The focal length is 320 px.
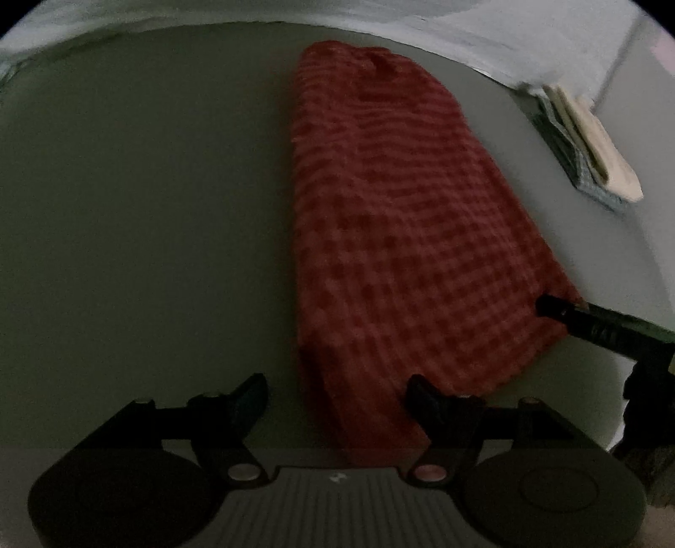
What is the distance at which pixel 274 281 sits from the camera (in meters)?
0.202

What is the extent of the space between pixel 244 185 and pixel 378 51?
0.804ft

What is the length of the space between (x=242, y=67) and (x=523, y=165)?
401 millimetres

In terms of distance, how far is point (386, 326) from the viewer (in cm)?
18.9

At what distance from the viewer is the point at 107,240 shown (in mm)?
177

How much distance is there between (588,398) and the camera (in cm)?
24.7

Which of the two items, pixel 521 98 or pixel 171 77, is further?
pixel 521 98

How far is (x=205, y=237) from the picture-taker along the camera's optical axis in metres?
0.199

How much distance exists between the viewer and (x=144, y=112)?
225mm

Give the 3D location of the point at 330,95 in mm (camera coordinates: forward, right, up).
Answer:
(243, -7, 191)

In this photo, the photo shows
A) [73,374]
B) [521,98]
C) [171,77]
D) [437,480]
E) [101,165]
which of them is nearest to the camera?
[437,480]

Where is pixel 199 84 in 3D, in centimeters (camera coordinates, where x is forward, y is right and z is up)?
(25.7, -15.0, 24.0)

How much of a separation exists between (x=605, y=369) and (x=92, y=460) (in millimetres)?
439

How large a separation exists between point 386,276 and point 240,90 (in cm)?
25.4

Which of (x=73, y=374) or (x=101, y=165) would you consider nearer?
(x=73, y=374)

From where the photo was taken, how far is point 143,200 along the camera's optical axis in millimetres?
195

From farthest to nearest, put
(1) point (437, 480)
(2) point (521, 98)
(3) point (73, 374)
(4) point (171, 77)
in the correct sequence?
1. (2) point (521, 98)
2. (4) point (171, 77)
3. (3) point (73, 374)
4. (1) point (437, 480)

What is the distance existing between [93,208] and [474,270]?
0.302 metres

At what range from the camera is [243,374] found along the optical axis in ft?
0.576

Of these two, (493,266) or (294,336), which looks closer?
(294,336)

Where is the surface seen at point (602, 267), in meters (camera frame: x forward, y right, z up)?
(0.352, 0.398, 0.059)

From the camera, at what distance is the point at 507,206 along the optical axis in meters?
0.278

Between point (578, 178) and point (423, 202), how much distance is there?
40.8cm
